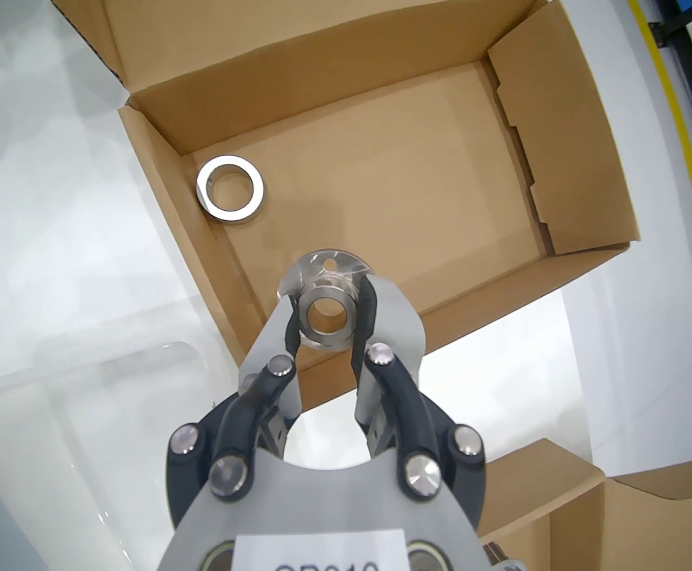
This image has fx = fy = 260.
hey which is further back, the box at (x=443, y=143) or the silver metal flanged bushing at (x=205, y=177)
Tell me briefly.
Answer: The farther one is the box.
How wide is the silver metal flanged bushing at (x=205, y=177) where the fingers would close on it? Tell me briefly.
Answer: About 2 inches.
